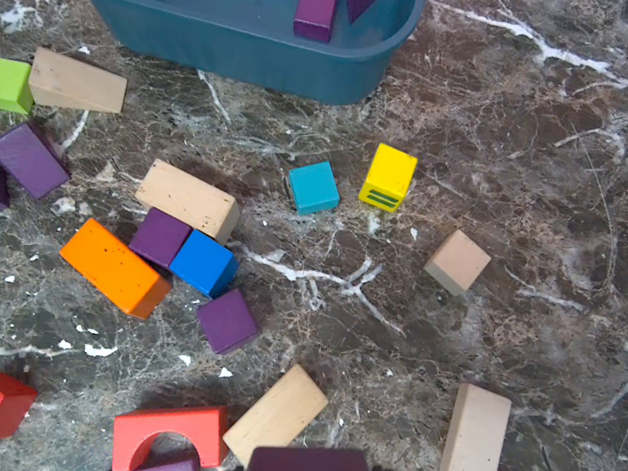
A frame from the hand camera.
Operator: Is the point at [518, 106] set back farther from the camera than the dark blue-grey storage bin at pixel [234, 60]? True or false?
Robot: true
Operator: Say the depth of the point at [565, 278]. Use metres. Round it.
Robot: Somewhere near 0.28 m.
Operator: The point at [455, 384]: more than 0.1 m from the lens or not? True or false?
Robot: true
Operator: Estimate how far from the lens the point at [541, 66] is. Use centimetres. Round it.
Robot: That's 34 cm.
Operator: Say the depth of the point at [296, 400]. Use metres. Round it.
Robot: Roughly 0.22 m.
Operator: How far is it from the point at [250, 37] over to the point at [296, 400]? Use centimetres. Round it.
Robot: Around 21 cm, point to point.
